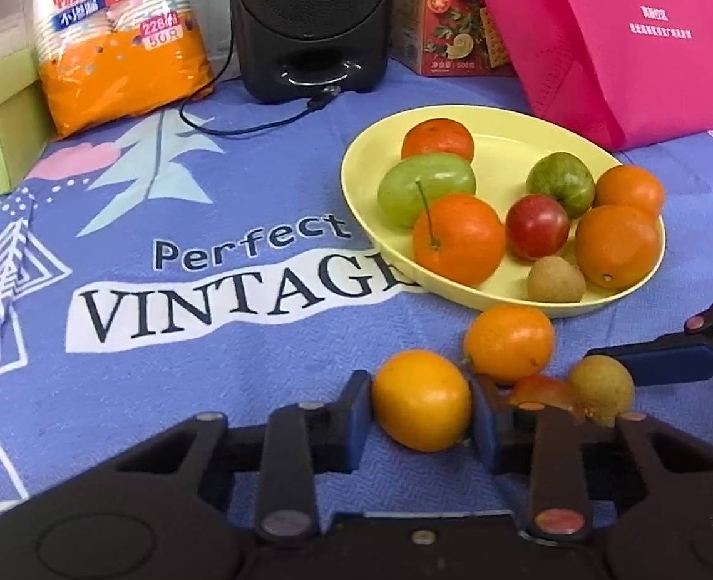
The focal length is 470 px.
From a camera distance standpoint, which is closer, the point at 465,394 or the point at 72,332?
the point at 465,394

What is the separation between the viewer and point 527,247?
0.208 metres

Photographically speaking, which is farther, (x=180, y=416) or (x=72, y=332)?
(x=72, y=332)

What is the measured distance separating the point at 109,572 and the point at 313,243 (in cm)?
18.9

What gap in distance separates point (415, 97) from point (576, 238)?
202 mm

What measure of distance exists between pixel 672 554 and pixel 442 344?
0.141 metres

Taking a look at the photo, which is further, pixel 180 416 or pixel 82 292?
pixel 82 292

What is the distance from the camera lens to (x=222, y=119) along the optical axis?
12.61 inches

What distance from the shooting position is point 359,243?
0.744 feet

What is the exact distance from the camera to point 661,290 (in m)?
0.200

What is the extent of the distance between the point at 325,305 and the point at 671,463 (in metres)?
0.149

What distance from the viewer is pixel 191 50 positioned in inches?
13.08

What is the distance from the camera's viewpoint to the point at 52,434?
14.5cm

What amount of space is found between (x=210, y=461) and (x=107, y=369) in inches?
4.44

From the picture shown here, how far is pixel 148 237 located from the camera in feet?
0.745

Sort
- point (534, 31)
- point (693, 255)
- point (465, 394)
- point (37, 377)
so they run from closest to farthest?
point (465, 394)
point (37, 377)
point (693, 255)
point (534, 31)

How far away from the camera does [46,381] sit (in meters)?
0.161

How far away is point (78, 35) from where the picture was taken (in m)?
0.277

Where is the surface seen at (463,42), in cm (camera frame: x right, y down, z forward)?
(8.9, -21.8, 36.2)

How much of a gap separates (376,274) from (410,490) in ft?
0.334

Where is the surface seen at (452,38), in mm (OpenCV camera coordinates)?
(78, -219, 359)

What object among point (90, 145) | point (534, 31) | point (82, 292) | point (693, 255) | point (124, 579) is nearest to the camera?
point (124, 579)

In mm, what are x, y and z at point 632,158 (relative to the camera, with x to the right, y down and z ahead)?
(206, -99, 299)
